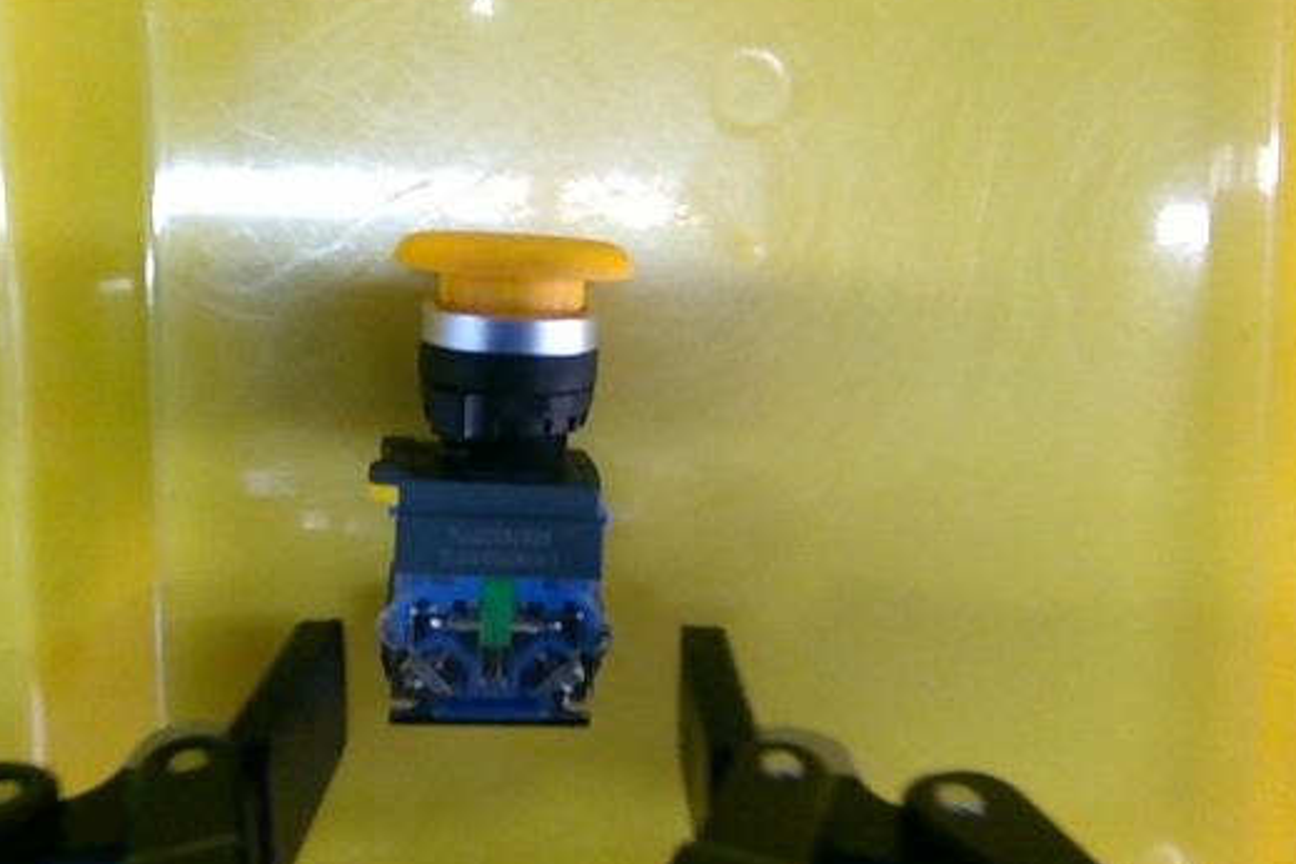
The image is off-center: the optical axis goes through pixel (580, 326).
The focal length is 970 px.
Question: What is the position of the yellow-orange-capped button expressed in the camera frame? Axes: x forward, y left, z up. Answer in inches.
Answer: (6.0, 0.5, 0.3)

